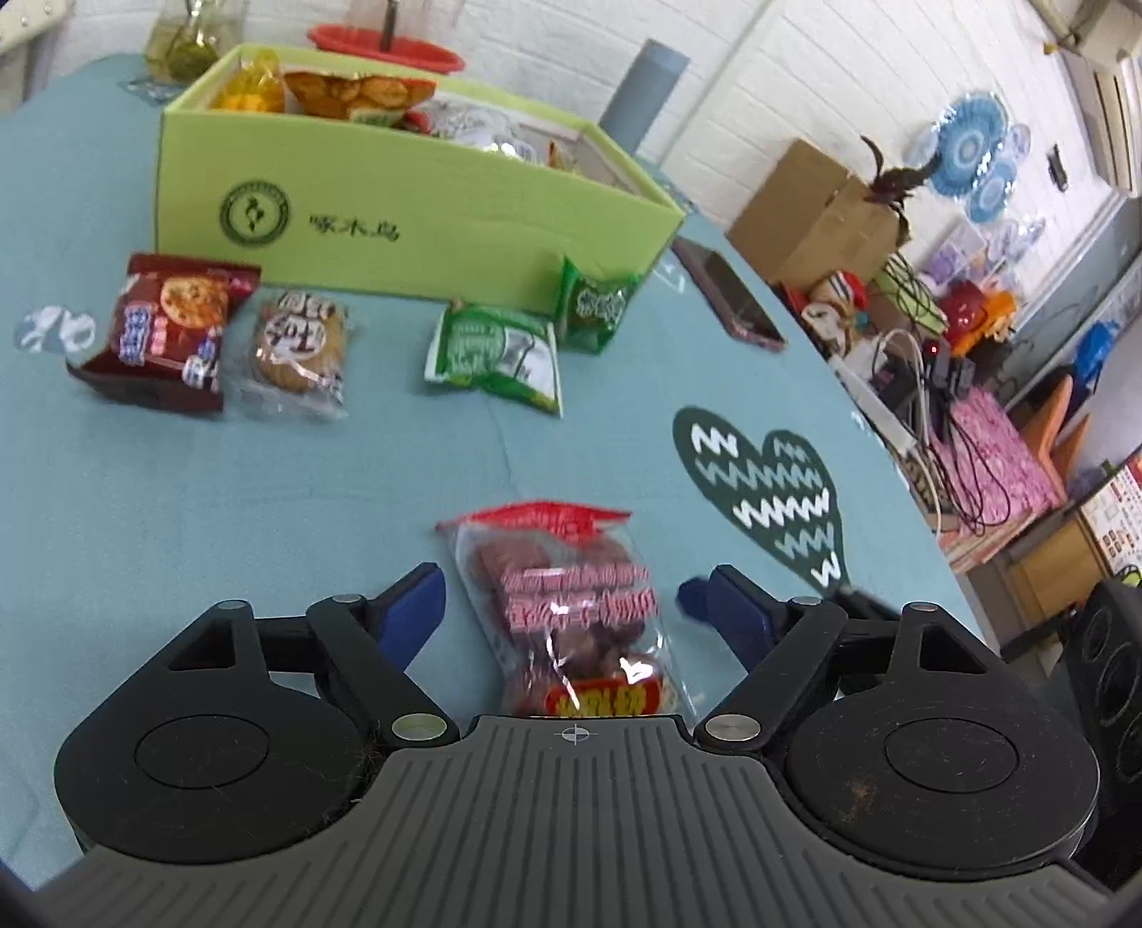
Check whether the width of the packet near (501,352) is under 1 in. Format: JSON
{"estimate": false}

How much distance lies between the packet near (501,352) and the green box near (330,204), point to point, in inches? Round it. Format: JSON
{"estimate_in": 4}

